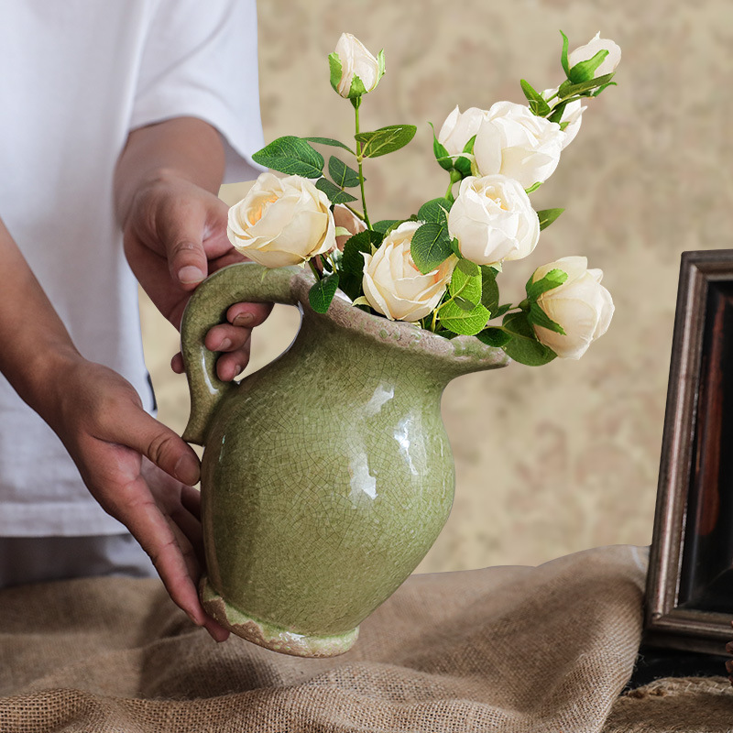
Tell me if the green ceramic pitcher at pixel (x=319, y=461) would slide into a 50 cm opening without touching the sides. yes
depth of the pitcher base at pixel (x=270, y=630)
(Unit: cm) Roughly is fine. About 86 cm from the camera.
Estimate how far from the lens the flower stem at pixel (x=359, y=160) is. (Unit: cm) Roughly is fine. I'd say 79 cm.
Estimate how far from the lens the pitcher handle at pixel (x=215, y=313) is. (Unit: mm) 870 mm or so.
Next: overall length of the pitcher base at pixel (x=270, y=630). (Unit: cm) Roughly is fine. My estimate is 10 cm.
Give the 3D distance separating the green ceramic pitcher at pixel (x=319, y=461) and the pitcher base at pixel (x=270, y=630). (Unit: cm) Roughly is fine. About 13 cm.
